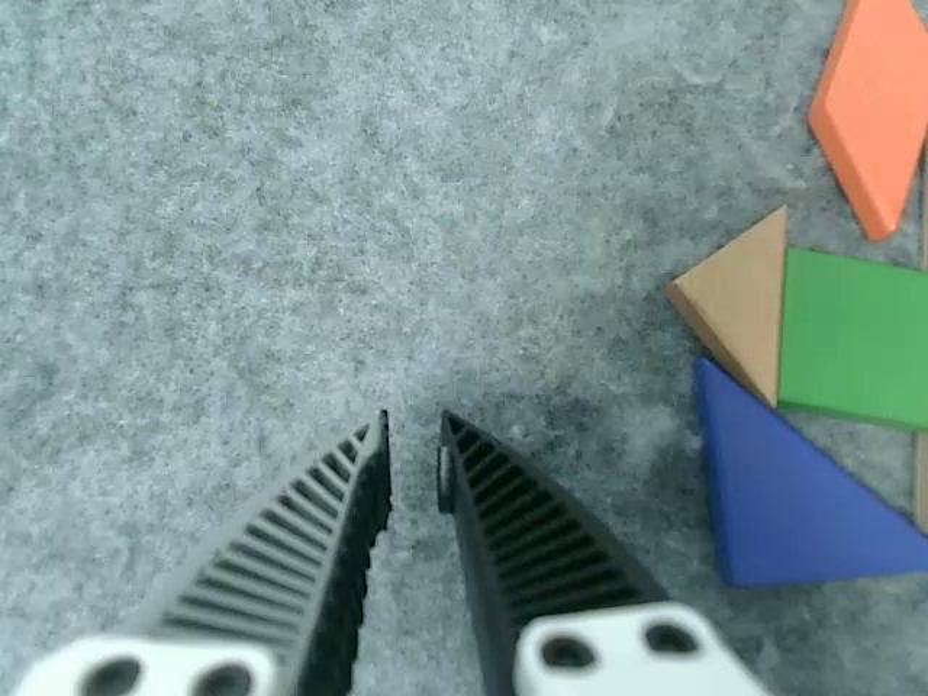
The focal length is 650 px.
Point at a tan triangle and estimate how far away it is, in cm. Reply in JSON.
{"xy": [740, 297], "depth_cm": 14.6}
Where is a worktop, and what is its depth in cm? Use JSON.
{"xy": [219, 174], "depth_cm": 16.6}
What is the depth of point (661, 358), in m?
0.153
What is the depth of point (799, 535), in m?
0.135
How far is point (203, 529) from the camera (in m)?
0.148
